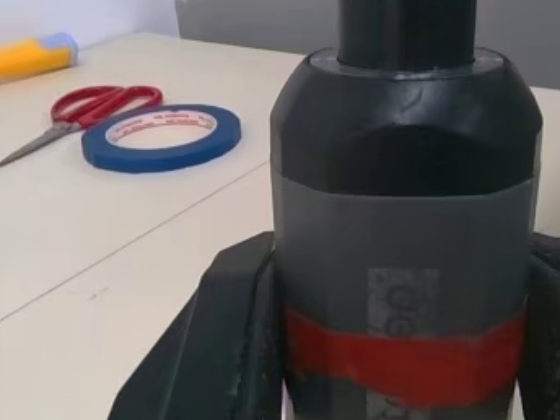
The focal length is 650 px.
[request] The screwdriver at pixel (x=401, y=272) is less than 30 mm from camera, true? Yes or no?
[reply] no
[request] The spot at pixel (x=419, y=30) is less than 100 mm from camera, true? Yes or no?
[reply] yes
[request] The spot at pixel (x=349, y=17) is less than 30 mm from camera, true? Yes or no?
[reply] no
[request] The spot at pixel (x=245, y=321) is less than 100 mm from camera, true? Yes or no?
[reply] yes
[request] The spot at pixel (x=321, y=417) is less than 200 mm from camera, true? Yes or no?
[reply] yes
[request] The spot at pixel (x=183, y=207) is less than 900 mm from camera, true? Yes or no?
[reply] yes
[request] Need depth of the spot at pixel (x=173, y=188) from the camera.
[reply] around 394 mm
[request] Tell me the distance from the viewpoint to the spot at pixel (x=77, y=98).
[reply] around 545 mm
